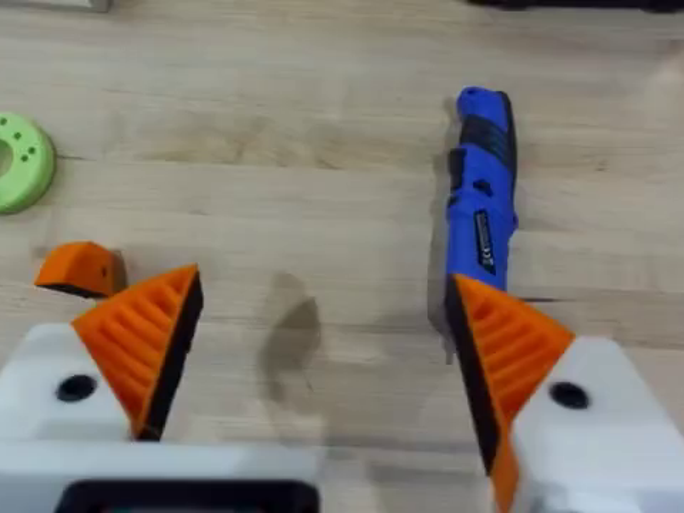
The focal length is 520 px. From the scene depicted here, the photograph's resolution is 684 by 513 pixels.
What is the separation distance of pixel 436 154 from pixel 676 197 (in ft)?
0.669

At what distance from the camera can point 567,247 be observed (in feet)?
1.463

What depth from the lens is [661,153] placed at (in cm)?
46.6

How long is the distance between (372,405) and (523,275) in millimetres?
163

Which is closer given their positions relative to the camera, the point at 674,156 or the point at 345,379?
the point at 345,379

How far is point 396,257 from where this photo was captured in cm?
43.8

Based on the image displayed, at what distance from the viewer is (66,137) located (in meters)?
0.445

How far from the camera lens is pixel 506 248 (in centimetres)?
40.8

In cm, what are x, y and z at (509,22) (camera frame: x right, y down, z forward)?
(15.2, -21.5, 48.4)

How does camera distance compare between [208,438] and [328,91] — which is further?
[328,91]

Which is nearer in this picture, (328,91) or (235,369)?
(235,369)

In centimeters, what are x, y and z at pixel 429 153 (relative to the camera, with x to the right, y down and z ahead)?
(7.5, -9.0, 45.6)

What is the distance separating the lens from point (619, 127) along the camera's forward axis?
0.469 meters

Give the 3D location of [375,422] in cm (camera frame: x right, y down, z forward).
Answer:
(2.6, 13.0, 41.3)

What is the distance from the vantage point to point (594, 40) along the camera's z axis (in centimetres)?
48.4

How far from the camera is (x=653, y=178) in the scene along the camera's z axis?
461 millimetres

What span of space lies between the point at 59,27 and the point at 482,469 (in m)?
0.530

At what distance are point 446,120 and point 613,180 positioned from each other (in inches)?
5.89

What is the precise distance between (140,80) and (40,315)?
223 millimetres

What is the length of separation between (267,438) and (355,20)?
37.3 cm

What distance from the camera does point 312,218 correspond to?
441mm
